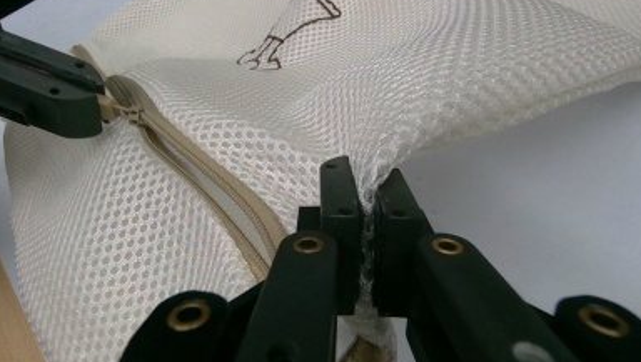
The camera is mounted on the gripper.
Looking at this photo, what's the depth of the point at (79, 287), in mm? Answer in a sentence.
It's 136 mm away.
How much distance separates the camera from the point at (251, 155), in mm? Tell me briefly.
About 127 mm from the camera.
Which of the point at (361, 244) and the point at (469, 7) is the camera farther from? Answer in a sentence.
The point at (469, 7), it's more distant.
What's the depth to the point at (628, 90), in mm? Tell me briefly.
202 mm from the camera.
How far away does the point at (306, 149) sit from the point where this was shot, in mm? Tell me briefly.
Roughly 127 mm.
